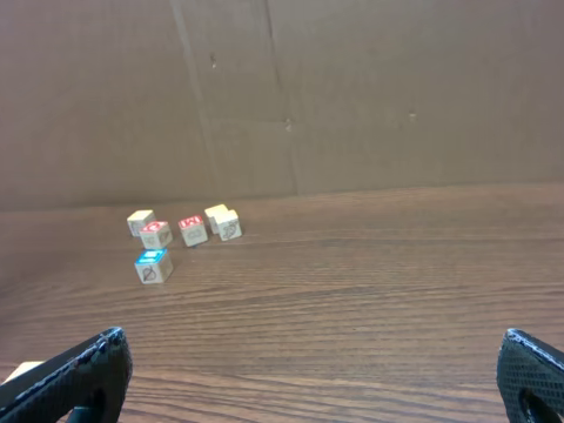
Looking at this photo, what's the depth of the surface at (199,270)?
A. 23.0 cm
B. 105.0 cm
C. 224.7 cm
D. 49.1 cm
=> D. 49.1 cm
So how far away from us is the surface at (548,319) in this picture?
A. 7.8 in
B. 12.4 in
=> B. 12.4 in
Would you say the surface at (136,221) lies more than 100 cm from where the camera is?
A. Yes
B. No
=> B. No
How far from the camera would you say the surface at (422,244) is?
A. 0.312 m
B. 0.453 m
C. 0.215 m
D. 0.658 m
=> B. 0.453 m
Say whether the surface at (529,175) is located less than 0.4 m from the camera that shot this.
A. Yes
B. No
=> B. No
